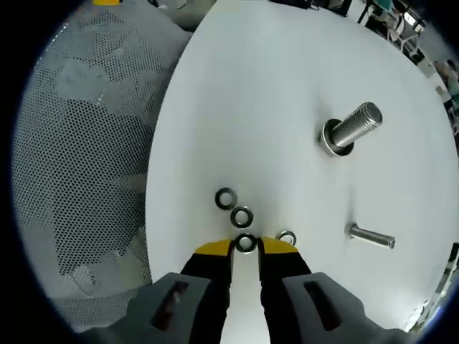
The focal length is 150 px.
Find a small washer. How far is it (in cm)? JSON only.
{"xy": [244, 209], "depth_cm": 12.6}
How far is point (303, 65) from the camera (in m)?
0.147
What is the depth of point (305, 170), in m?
0.128
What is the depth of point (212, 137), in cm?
13.8
